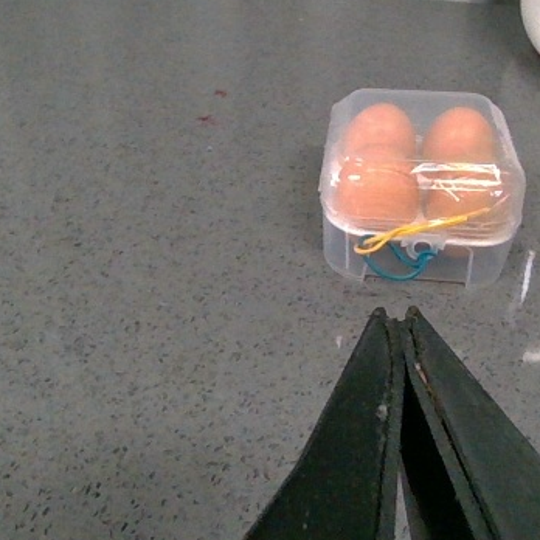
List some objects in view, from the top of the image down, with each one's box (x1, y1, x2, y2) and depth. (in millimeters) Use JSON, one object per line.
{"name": "clear plastic egg container", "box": [320, 88, 526, 287], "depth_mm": 297}
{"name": "brown egg", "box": [340, 102, 416, 158], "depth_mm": 335}
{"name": "brown egg", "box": [422, 107, 497, 163], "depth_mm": 331}
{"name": "brown egg", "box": [334, 144, 419, 230], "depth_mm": 290}
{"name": "brown egg", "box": [425, 168, 507, 223], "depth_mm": 292}

